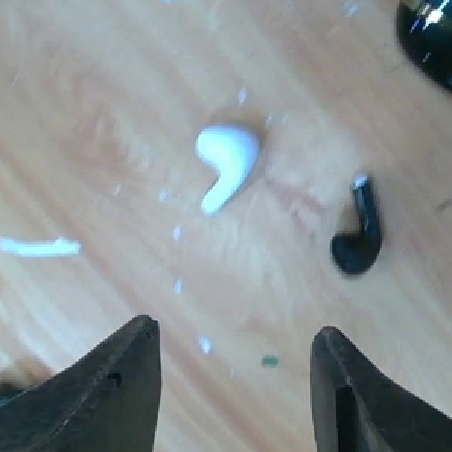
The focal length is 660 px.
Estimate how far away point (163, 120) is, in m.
0.21
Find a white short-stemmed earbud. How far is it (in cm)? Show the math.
Position in the image: (227, 142)
Edges: (226, 125), (232, 197)
Span in pixels = √((232 - 226)² + (197 - 125)²) = 72 px
Physical span ≈ 2.2 cm
Distance = focal length × physical span / span in pixels = 660 × 2.2 / 72 = 20.2 cm
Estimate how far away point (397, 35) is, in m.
0.17
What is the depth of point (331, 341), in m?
0.13
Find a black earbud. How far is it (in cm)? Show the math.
Position in the image: (353, 248)
Edges: (345, 273), (374, 196)
Span in pixels = √((374 - 345)² + (273 - 196)²) = 82 px
Physical span ≈ 2.6 cm
Distance = focal length × physical span / span in pixels = 660 × 2.6 / 82 = 20.9 cm
